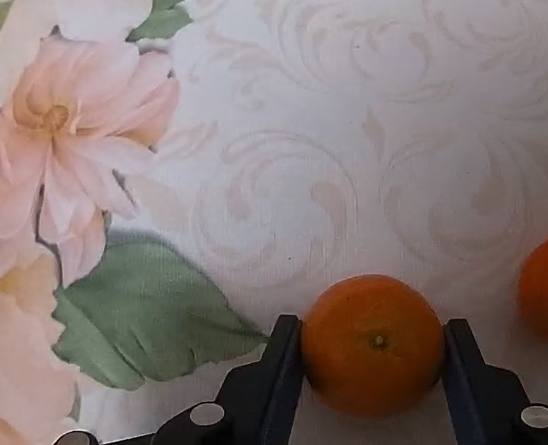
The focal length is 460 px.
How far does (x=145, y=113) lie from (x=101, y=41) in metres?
0.043

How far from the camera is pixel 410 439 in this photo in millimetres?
119

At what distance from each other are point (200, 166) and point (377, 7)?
0.089 meters

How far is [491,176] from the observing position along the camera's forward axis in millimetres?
137

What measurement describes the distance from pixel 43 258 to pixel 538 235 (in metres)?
0.166

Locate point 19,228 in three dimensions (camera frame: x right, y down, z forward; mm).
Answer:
(-92, 2, 146)

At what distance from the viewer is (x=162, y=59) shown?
0.158 meters

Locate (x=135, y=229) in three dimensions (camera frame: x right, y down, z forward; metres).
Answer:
(-0.045, 0.002, 0.142)

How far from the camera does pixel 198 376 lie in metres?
0.129

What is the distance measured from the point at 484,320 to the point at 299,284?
2.26 inches

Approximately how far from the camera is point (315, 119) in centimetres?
14.7

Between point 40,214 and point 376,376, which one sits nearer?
point 376,376

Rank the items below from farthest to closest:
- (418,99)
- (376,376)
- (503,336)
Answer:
(418,99) → (503,336) → (376,376)

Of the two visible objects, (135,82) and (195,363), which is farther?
(135,82)

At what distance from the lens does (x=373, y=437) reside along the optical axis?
0.120 m

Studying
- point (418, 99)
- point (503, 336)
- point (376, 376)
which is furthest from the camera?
point (418, 99)

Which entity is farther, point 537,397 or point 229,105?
point 229,105

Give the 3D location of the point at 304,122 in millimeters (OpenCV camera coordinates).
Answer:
(9, -33, 147)

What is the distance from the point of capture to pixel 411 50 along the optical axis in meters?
0.151

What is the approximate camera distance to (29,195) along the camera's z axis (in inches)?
5.84

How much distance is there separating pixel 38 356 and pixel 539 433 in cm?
14.4

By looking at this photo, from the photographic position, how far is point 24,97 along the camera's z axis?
0.159 metres
